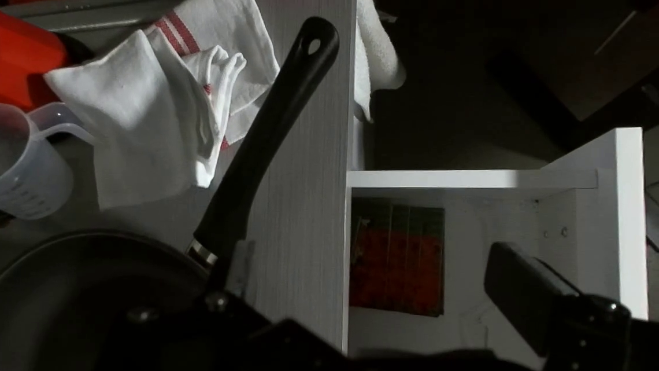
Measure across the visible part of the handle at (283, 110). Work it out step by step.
True size ≈ 19.5 cm
Edges: (204, 264), (329, 23)
Apparent size = sqrt((329 - 204)^2 + (264 - 23)^2) = 271 px
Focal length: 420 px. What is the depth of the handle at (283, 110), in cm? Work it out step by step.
Distance from the camera = focal length * true size / apparent size = 420 * 19.5 / 271 = 30.2 cm
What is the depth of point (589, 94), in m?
1.118
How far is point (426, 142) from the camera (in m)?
1.232
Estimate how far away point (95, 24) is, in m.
0.440
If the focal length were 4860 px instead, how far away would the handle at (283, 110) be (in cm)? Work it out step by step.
Distance from the camera = focal length * true size / apparent size = 4860 * 19.5 / 271 = 349.7 cm
